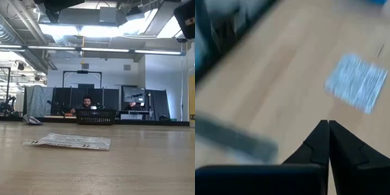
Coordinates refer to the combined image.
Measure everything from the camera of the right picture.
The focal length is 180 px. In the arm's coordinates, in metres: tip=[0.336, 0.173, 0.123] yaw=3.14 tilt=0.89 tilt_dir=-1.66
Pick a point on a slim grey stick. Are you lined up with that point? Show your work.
Slim grey stick: pixel (232, 136)
Going straight down, the gripper lands at: (309, 165)
Error right in the image ≈ -0.103 m
Error up in the image ≈ 0.034 m
Image right, in the arm's axes = (cos(yaw), sin(yaw)) = (cos(3.14), sin(3.14)) = (-1.000, 0.002)
Image up, in the arm's axes = (-sin(yaw), cos(yaw)) = (-0.002, -1.000)
Move = error right × image right + error up × image up = -0.103 × (-1.000, 0.002) + 0.034 × (-0.002, -1.000) = (0.103, -0.034) m
Goal = tip + move = (0.336, 0.173) + (0.103, -0.034) = (0.439, 0.139) m
Length of the move = √(0.103² + (-0.034)²) = 0.108 m
Lined up (within 0.02 m)? 0.108 ≥ 0.02, so no
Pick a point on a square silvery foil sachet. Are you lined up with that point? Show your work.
Square silvery foil sachet: pixel (356, 82)
Going straight down, the gripper lands at: (309, 165)
Error right in the image ≈ 0.076 m
Error up in the image ≈ 0.133 m
Image right, in the arm's axes = (cos(yaw), sin(yaw)) = (cos(3.14), sin(3.14)) = (-1.000, 0.002)
Image up, in the arm's axes = (-sin(yaw), cos(yaw)) = (-0.002, -1.000)
Move = error right × image right + error up × image up = 0.076 × (-1.000, 0.002) + 0.133 × (-0.002, -1.000) = (-0.076, -0.133) m
Goal = tip + move = (0.336, 0.173) + (-0.076, -0.133) = (0.260, 0.040) m
Length of the move = √((-0.076)² + (-0.133)²) = 0.153 m
Lined up (within 0.02 m)? 0.153 ≥ 0.02, so no
